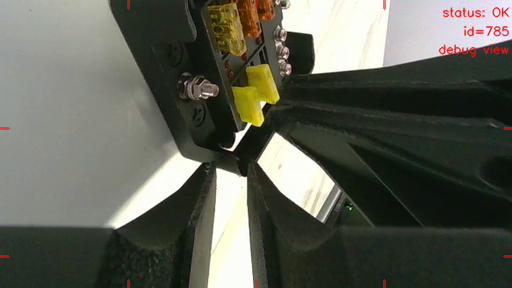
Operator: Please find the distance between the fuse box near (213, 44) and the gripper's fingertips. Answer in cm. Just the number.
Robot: 5.7
